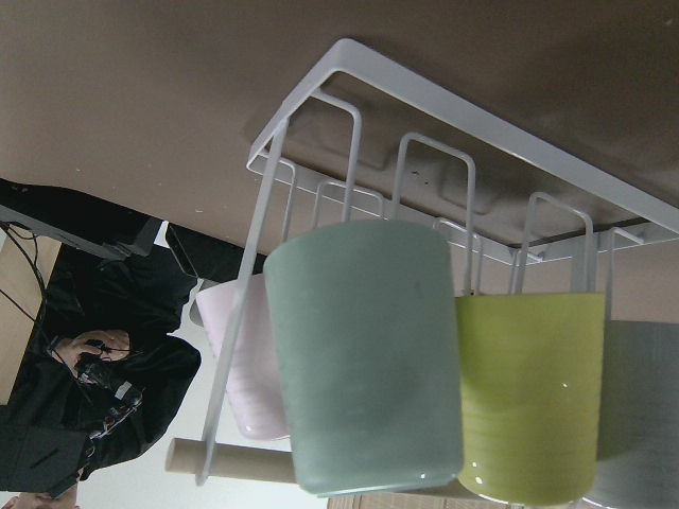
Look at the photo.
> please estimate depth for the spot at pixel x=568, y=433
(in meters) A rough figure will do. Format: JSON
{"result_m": 0.19}
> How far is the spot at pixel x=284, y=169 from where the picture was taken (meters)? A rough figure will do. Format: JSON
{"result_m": 0.30}
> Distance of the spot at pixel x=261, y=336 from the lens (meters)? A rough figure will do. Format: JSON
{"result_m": 0.25}
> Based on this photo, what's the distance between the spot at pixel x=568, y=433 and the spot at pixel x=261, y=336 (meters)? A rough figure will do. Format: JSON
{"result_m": 0.14}
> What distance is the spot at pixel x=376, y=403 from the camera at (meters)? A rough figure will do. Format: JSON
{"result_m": 0.15}
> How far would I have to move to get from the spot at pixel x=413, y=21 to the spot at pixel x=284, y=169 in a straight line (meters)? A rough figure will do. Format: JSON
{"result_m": 0.14}
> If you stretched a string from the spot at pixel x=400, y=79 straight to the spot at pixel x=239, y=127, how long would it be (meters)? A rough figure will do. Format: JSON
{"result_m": 0.12}
